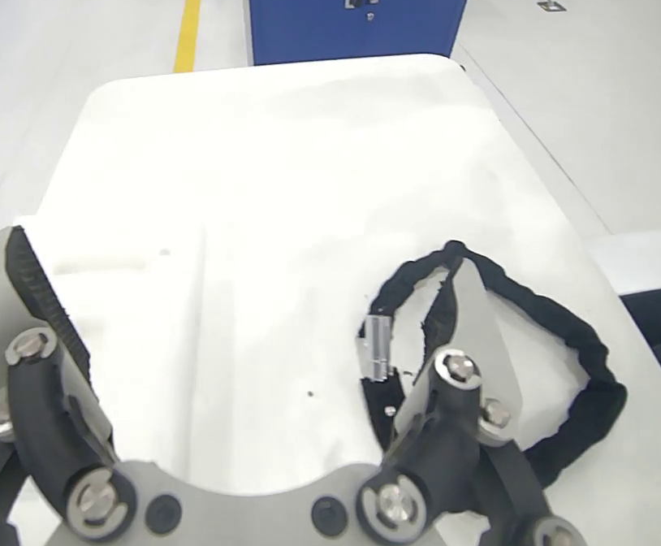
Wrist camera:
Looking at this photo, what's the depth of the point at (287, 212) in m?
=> 0.43 meters
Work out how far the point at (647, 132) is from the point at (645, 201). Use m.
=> 0.42 meters
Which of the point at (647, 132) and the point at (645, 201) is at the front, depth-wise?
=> the point at (645, 201)
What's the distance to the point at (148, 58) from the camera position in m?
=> 1.73 meters
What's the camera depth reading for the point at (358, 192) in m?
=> 0.46 meters
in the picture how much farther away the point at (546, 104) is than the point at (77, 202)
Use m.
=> 1.26 meters
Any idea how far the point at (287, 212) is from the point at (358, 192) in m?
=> 0.09 meters
